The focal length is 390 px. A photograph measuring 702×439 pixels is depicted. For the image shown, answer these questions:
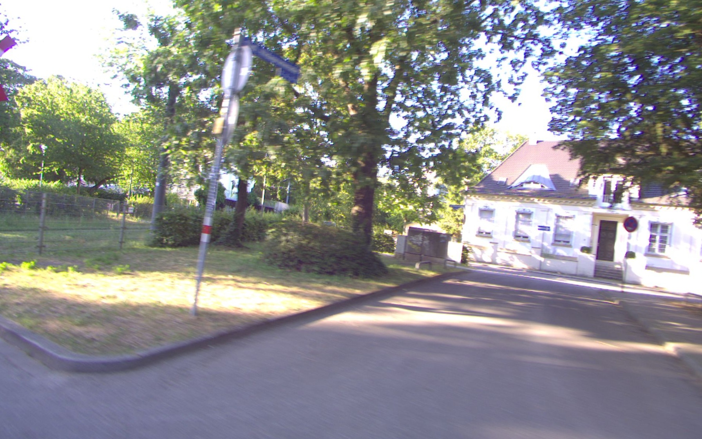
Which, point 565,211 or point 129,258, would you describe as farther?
point 565,211

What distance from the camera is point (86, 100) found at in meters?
26.0

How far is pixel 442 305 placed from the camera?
8.04m

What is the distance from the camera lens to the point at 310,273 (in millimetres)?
9463

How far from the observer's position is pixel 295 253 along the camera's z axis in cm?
976

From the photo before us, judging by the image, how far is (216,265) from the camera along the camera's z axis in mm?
9426

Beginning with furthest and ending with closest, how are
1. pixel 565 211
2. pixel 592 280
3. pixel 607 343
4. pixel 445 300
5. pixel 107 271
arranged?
pixel 565 211 > pixel 592 280 > pixel 445 300 > pixel 107 271 > pixel 607 343

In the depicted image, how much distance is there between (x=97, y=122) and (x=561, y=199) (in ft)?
105

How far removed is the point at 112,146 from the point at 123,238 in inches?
647

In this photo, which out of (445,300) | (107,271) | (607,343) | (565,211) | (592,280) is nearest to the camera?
(607,343)

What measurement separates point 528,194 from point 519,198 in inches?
28.3

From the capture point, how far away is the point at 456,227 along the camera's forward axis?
150 ft

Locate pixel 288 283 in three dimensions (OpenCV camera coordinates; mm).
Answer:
(-1264, 1244, 7803)

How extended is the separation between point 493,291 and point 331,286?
5505 millimetres

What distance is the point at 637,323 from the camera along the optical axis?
8.73 m

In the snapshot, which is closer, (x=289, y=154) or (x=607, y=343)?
(x=607, y=343)

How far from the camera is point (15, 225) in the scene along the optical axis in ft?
41.5

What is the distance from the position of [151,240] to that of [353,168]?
8123 mm

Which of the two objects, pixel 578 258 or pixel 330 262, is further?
pixel 578 258

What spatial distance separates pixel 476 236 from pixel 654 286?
1175 centimetres

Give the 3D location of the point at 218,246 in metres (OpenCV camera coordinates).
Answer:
(-4.55, 0.89, 13.16)

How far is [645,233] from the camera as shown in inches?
1031

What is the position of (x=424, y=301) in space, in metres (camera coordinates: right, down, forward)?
(1.56, 1.67, 8.17)
